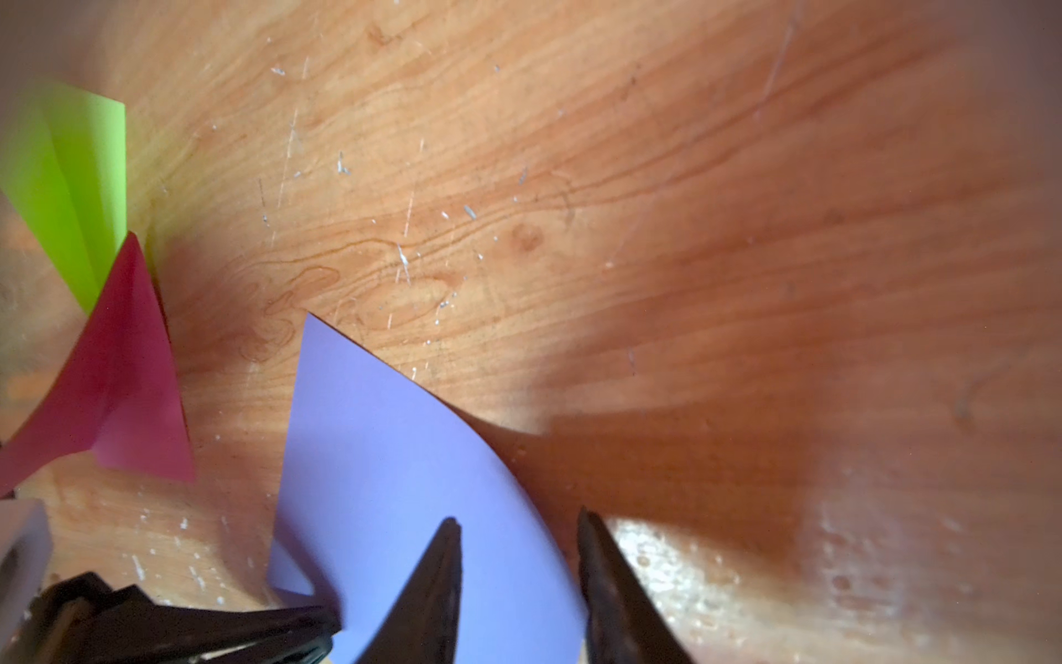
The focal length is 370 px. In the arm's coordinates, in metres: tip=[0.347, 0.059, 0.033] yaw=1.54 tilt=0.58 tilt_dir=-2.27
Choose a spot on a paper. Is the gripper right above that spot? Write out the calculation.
Paper: at (389, 466)
Spot straight below the gripper: (553, 497)
Gap right in the picture ≈ -0.068 m
Gap up in the picture ≈ -0.006 m (measured parallel to the ground, though from here the point appears above the landing spot)
Picture right, in the arm's axes = (cos(yaw), sin(yaw)) = (cos(1.54), sin(1.54)) = (0.031, 1.000)
Picture up, in the arm's axes = (-sin(yaw), cos(yaw)) = (-1.000, 0.031)
Move = gap right · picture right + gap up · picture up = -0.068 · (0.031, 1.000) + (-0.006) · (-1.000, 0.031) = (0.004, -0.068) m
New position = tip + move = (0.347, 0.059) + (0.004, -0.068) = (0.351, -0.009) m
Length of the move = √(0.004² + (-0.068)²) = 0.068 m
Lined up (within 0.02 m)? 0.068 ≥ 0.02, so no
